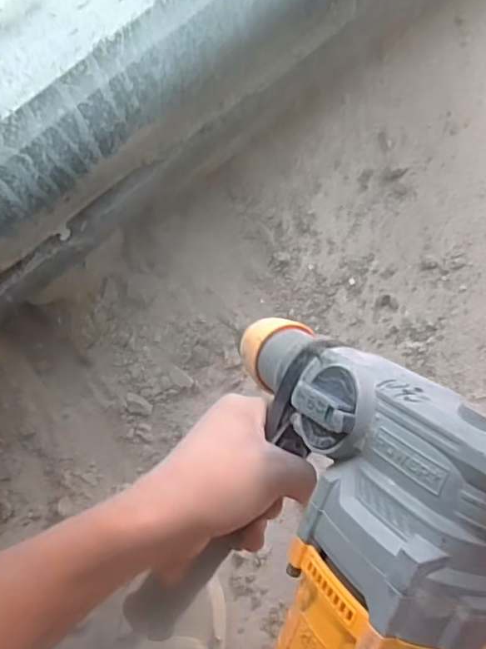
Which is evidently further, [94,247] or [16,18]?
[94,247]

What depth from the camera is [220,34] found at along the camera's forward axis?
477 millimetres

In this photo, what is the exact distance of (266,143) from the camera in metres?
0.608

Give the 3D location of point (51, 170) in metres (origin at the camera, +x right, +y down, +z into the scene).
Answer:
(-0.160, -0.127, 0.464)

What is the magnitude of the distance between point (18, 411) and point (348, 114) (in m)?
0.489

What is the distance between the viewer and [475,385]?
1.820ft

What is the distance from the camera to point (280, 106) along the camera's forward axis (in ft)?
2.004

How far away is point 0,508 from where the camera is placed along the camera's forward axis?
55.3 centimetres

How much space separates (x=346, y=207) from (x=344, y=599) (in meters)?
0.448

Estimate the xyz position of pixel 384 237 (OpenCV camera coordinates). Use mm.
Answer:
(156, -93, 592)

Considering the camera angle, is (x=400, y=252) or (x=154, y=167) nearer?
(x=154, y=167)

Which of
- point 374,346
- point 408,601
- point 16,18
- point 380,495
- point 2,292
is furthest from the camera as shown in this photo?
point 374,346

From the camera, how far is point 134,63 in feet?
1.419

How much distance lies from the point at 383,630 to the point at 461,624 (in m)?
0.034

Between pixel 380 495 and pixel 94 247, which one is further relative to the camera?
pixel 94 247

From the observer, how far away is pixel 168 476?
0.302 m

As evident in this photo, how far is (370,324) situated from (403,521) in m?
0.359

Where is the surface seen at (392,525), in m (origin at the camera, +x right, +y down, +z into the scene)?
(0.068, 0.092, 0.233)

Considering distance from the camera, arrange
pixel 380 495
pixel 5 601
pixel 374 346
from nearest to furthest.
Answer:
pixel 380 495, pixel 5 601, pixel 374 346

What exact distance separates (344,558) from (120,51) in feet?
1.250

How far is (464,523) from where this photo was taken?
215 mm

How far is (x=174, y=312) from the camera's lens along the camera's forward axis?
58.5 centimetres

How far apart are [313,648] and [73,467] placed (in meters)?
0.375
